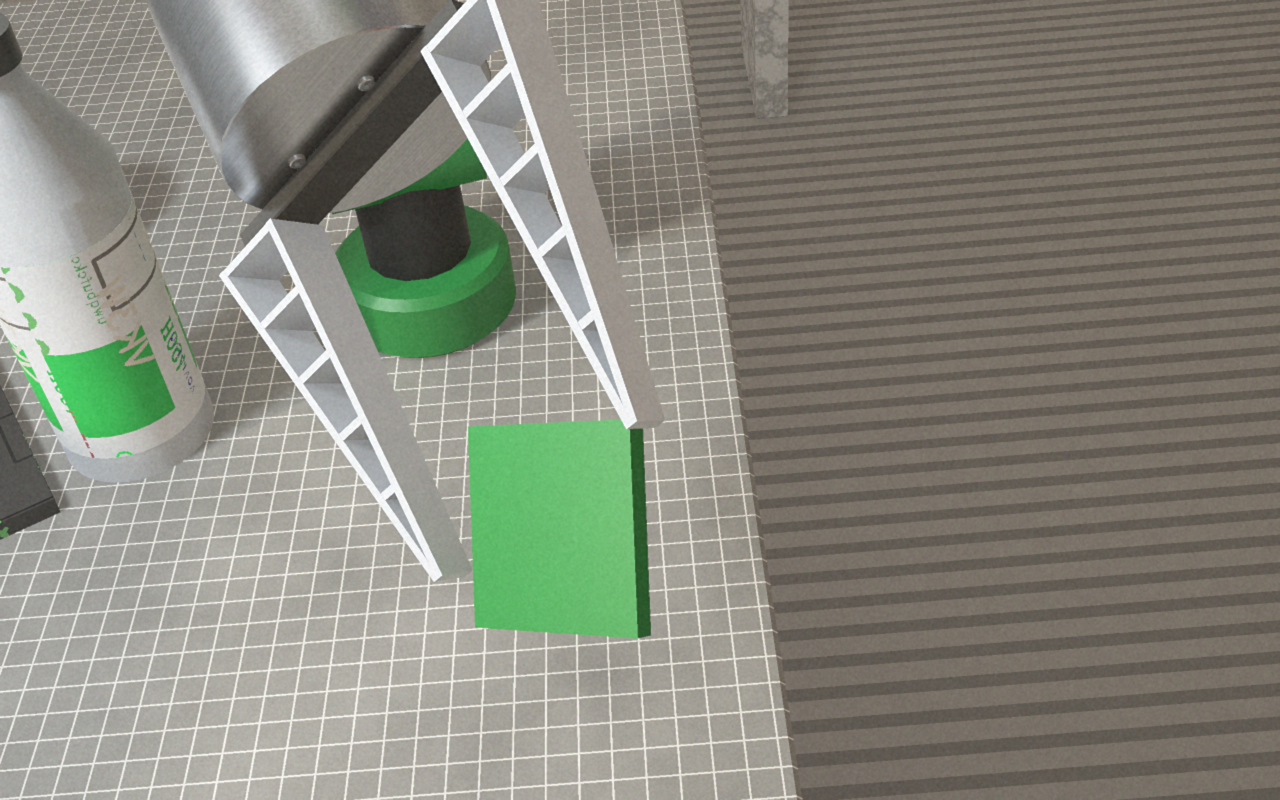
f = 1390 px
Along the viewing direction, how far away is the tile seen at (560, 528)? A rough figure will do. About 14 inches.
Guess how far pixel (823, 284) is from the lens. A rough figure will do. About 76 inches.
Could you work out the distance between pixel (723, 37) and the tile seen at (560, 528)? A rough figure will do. About 87 inches.
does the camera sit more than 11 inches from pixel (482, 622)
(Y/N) Y.
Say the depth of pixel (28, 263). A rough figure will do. About 20 inches.
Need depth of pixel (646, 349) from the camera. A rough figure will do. About 25 inches.
